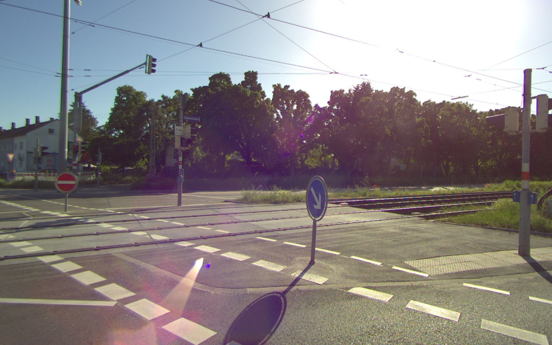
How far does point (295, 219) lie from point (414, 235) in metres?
3.12

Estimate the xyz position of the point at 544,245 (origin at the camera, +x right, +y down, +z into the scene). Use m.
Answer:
(5.38, 1.41, 6.31)

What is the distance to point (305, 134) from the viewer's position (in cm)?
4650

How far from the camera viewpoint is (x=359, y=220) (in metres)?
8.74

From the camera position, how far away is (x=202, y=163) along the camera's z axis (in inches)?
1906

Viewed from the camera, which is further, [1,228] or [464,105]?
[464,105]

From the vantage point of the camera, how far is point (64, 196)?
1524cm

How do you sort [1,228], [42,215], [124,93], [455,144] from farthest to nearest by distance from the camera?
[124,93], [455,144], [42,215], [1,228]

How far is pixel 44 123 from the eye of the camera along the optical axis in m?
52.6

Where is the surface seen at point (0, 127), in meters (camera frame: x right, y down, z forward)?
(-62.85, -9.79, 70.64)

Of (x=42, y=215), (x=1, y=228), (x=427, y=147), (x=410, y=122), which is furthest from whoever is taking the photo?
(x=427, y=147)

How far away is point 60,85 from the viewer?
20.0 metres

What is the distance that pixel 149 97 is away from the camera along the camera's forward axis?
58.5 m

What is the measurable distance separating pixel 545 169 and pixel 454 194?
62111 mm

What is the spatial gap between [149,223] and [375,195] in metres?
11.7

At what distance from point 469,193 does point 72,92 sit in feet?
83.5

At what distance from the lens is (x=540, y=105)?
17.9 feet

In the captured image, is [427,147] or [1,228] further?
[427,147]

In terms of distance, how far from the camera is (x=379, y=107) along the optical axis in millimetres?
40598

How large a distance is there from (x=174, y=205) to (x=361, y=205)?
750 centimetres

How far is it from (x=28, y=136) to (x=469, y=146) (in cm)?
6952

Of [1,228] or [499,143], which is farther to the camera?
[499,143]

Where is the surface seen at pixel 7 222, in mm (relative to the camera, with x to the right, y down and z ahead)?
(-6737, 1198, 7790)
